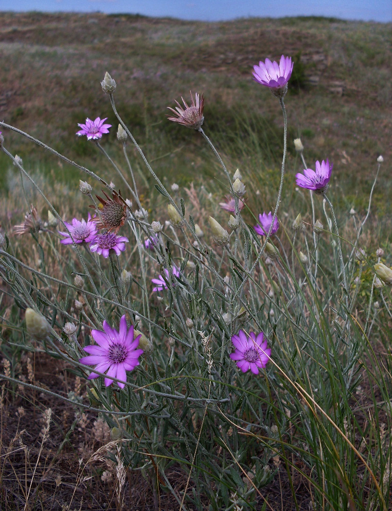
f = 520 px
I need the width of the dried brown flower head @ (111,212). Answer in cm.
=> The dried brown flower head @ (111,212): about 3.0 centimetres.
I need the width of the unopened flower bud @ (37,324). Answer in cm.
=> The unopened flower bud @ (37,324): about 1.3 centimetres.
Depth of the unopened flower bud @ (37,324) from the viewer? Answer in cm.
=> Maybe 31.1 centimetres.
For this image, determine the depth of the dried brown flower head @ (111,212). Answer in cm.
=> It's about 41.7 centimetres away.
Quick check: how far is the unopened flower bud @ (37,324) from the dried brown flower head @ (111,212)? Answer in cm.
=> It's about 13.3 centimetres.
